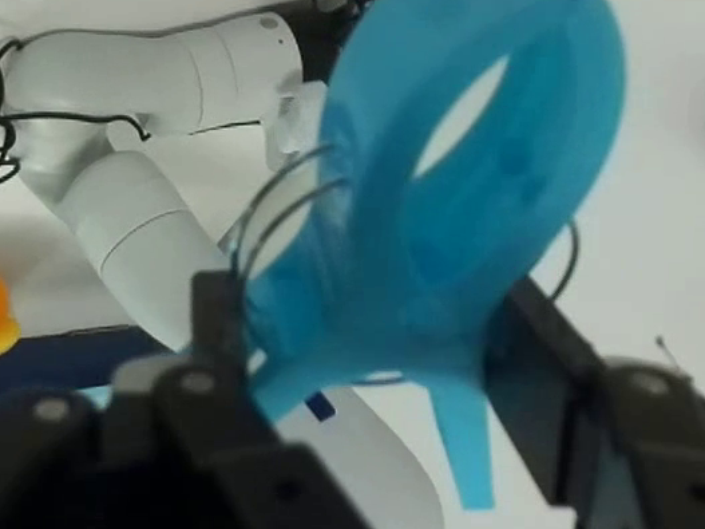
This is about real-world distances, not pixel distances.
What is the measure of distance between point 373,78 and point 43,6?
53.6 cm

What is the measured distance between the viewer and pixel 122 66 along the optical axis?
64.6 cm

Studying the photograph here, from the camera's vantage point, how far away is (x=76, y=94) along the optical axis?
2.023 ft

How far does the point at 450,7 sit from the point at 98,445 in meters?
0.072

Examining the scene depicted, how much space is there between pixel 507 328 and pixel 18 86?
20.60 inches

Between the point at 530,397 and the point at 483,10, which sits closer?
the point at 483,10

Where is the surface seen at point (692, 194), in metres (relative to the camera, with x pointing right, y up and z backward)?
(0.228, 0.049, -0.726)

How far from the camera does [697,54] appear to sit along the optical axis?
700 millimetres

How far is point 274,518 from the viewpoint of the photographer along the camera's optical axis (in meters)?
0.094

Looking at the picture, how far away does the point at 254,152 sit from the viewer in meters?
0.934

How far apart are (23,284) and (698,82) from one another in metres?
0.607

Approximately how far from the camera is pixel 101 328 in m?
1.106

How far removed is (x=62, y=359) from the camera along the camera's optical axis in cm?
104.0

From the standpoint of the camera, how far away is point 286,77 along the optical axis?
0.716 meters

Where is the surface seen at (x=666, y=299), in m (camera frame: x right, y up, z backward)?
(0.217, -0.023, -0.752)

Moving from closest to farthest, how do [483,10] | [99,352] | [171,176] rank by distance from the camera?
[483,10] → [171,176] → [99,352]

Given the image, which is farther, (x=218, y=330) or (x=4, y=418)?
(x=218, y=330)

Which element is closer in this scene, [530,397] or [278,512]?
[278,512]

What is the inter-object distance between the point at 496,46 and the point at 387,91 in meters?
0.015

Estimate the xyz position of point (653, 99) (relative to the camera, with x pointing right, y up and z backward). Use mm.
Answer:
(205, 116, -729)

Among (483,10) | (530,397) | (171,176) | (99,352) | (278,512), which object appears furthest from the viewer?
(99,352)

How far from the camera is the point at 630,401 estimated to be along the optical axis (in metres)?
0.130

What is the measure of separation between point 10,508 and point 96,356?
1.010 meters
